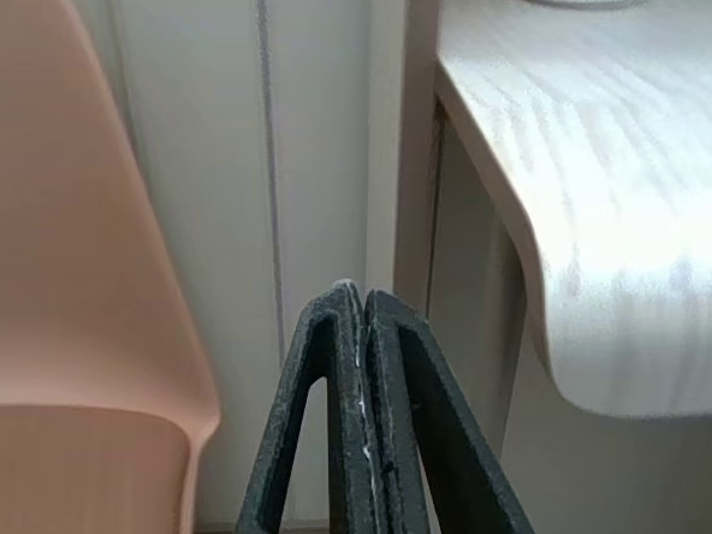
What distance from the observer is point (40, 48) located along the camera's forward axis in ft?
1.713

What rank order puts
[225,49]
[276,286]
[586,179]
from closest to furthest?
[586,179]
[225,49]
[276,286]

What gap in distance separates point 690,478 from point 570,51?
1.937 feet

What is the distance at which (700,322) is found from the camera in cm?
26.5

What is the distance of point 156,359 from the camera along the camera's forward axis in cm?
62.5

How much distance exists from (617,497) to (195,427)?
1.648ft

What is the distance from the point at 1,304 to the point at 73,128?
159 millimetres

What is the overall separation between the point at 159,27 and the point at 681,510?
0.745 metres

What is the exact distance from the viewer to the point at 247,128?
2.180ft

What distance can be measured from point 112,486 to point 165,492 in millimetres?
39

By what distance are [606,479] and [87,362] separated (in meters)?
0.566

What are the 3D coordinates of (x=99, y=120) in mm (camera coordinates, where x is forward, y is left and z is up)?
(550, 182, 103)

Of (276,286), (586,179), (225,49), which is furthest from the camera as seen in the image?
(276,286)

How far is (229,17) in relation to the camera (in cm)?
60.6

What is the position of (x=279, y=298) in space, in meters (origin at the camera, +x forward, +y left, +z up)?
(0.779, 0.078, -0.032)

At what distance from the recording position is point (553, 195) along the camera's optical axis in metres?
0.306

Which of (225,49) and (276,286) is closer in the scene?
(225,49)

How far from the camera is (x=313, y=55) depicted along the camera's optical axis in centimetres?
63.3

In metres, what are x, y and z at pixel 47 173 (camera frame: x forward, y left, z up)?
(0.558, 0.224, 0.068)

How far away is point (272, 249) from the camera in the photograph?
0.740 metres

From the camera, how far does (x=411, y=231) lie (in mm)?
479
